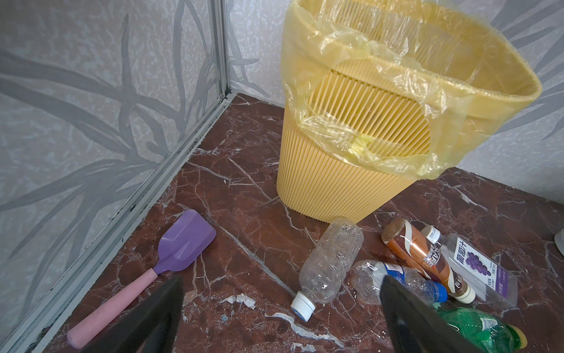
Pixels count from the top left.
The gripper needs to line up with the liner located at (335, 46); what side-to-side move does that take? It comes to 4.6cm right.
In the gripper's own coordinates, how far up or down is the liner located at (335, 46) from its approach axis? The gripper should go 10.3cm up.
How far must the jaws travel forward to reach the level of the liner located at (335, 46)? That'd be 12.2cm.
